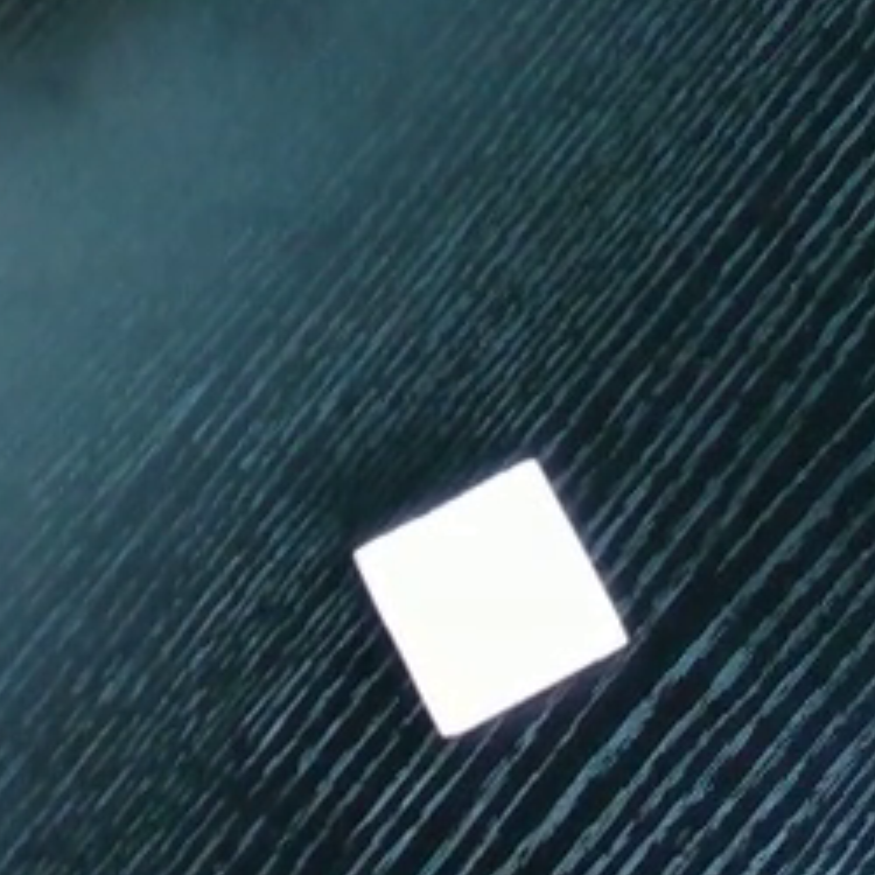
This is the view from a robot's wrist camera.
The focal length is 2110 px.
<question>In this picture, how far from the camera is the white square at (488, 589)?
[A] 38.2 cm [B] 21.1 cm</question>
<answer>[A]</answer>
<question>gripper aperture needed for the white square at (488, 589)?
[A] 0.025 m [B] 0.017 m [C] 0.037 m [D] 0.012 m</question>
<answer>[C]</answer>
